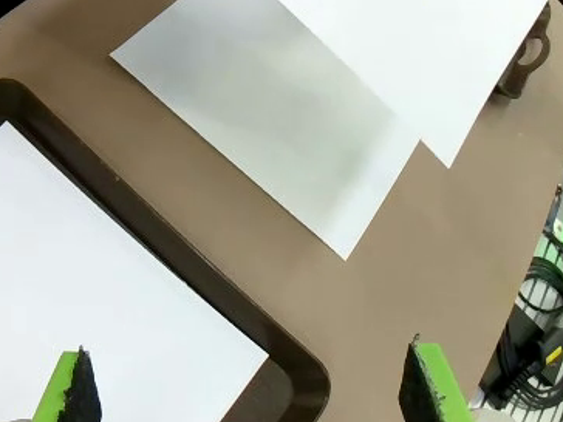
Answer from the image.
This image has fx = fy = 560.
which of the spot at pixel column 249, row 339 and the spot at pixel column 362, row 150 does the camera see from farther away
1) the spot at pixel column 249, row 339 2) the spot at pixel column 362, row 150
2)
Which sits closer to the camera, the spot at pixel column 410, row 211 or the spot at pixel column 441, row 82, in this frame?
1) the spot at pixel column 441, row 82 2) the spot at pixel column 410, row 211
1)
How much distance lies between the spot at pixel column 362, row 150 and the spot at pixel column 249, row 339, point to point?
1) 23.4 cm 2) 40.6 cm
1)
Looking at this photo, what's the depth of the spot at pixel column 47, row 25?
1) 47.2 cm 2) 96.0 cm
1)
